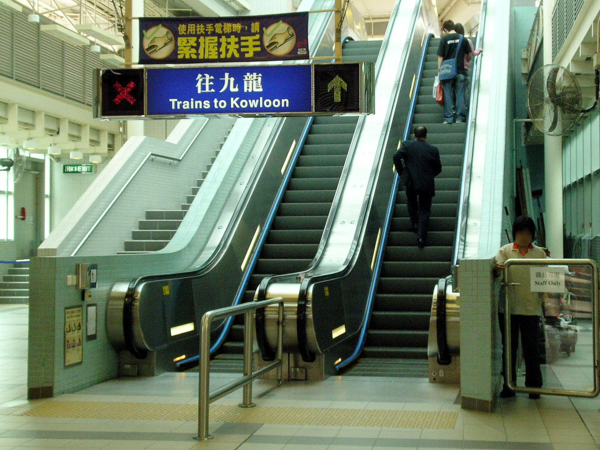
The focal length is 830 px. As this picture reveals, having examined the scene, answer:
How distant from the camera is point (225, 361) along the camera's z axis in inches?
353

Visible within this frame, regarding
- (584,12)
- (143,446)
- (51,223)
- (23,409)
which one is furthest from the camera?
(51,223)

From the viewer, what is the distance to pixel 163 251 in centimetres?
919

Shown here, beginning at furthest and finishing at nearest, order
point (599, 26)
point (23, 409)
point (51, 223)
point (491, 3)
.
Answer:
point (51, 223) > point (491, 3) > point (599, 26) > point (23, 409)

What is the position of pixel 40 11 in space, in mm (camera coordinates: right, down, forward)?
(-6211, -5114, 19606)

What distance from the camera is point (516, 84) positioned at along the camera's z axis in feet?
59.1

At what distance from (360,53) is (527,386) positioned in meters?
11.1

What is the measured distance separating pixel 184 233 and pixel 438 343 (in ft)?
12.1

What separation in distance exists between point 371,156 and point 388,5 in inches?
734

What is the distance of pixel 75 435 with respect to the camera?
5.54 meters

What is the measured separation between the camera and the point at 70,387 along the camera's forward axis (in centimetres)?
712

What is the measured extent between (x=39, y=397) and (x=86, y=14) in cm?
1571

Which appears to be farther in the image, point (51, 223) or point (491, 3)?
point (51, 223)

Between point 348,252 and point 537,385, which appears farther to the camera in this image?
point 348,252

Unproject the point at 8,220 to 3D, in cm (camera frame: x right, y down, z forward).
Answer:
(-774, -11, 2184)

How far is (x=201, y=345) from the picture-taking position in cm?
539

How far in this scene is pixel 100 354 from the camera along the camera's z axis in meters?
7.65

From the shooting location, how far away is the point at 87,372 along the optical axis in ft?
24.3

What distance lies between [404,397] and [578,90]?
122 inches

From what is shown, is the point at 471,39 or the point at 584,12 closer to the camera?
the point at 584,12

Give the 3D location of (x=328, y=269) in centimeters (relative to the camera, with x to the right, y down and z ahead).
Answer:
(31, 48, 891)

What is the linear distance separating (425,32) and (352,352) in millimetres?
10710

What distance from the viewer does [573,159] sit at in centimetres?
1370
